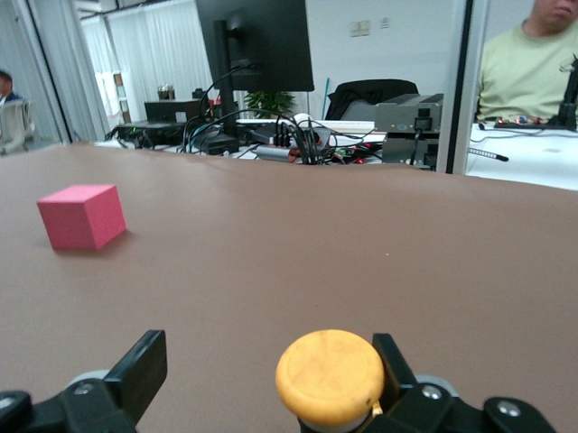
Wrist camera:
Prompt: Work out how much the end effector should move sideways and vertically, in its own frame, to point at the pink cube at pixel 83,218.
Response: left: 21.6cm, up: 4.5cm

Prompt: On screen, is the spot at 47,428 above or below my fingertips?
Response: below

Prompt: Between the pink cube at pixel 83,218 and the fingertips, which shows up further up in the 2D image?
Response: the pink cube at pixel 83,218

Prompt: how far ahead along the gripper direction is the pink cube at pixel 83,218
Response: 21.8cm

